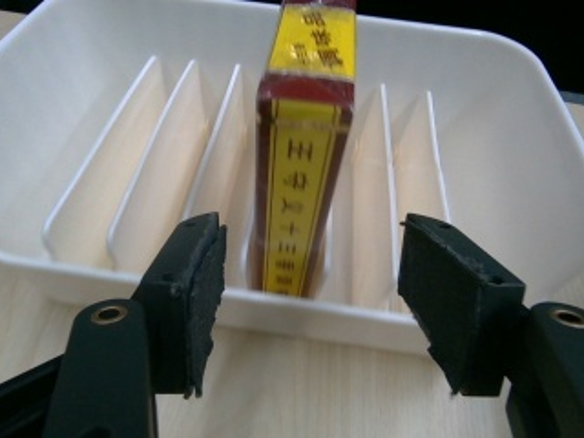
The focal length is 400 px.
[request] What's the distance from my viewpoint to the surface at 322,161?
[reply] 10.8cm
[request] Does the tray at 0,128 or the surface at 62,128 sit farther from the camera?
[reply] the surface at 62,128
[request] Could you estimate how far the box at 311,305 is from the camera?
[reply] 14.7cm
[request] For this image, determine the depth of the surface at 31,115.
[reply] 17.6cm
[request] depth of the surface at 145,39
[reply] 21.1cm
[request] Depth ordering question: the surface at 453,93 in front of the surface at 515,207 relative to the camera? Write 1 for yes and 0 for no.
[reply] 0
[request] Give the depth of the surface at 542,196 relative to the camera.
[reply] 16.1cm
